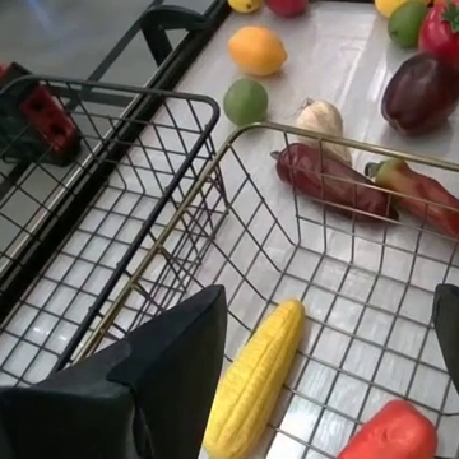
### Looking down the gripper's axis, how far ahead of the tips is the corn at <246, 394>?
13 cm.

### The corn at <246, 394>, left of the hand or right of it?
Left.

